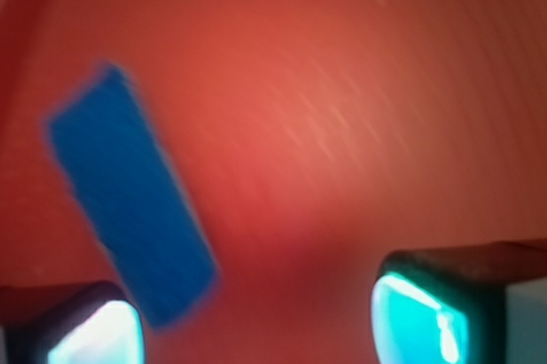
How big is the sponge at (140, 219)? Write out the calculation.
Real span: about 8.3 cm
Edges: (80, 96), (186, 312)
Apparent span = sqrt((186 - 80)^2 + (312 - 96)^2) = 241 px
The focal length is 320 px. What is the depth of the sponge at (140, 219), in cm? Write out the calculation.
Depth = focal length * real span / apparent span = 320 * 8.3 / 241 = 11.0 cm
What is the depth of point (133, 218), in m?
0.110
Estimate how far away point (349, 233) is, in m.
0.110
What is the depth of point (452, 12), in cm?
10.6
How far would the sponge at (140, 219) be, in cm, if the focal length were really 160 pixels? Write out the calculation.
Depth = focal length * real span / apparent span = 160 * 8.3 / 241 = 5.5 cm
